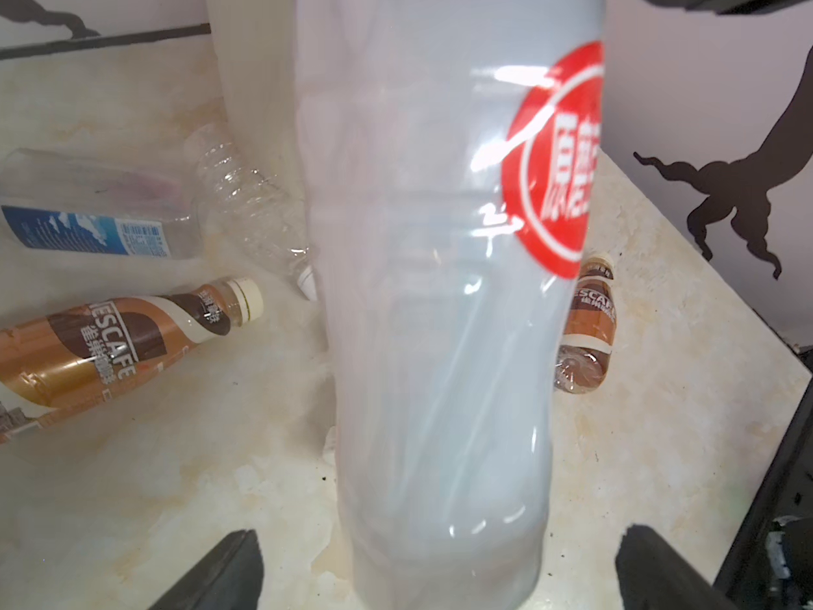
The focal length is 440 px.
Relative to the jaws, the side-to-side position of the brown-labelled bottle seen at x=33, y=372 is 21.5 centimetres to the left.
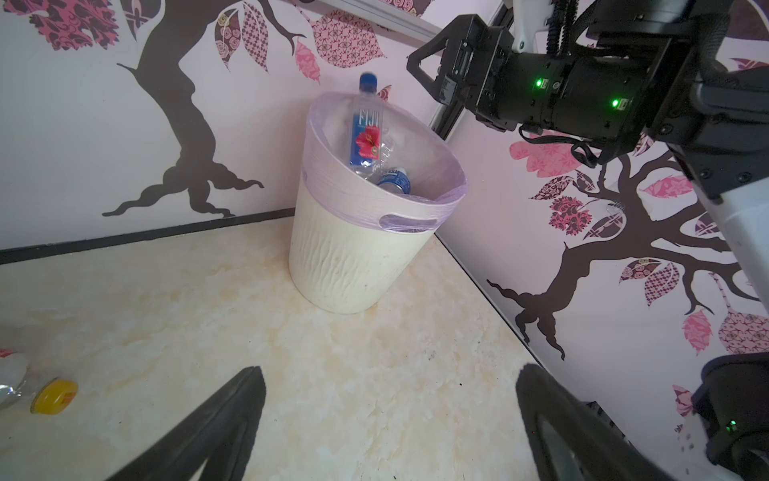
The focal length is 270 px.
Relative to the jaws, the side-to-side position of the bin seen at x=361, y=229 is 3.4 centimetres to the left.
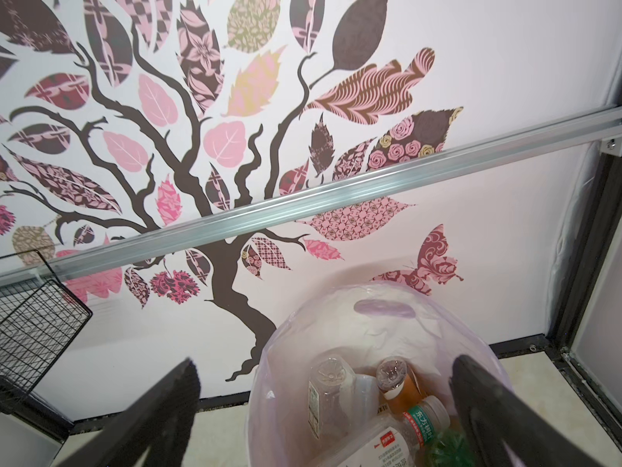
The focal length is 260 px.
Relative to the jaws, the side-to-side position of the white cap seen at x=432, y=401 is 15.1 centimetres to the right.
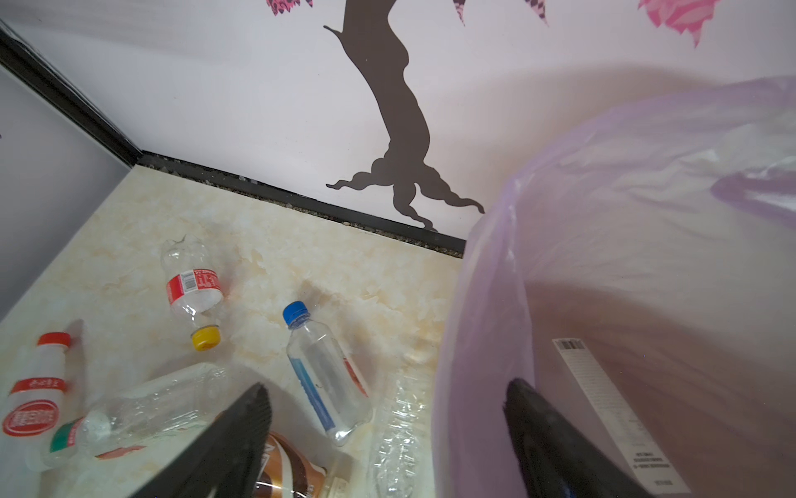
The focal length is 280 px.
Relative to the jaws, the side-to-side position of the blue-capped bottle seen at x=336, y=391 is 6.0 centimetres to the left.
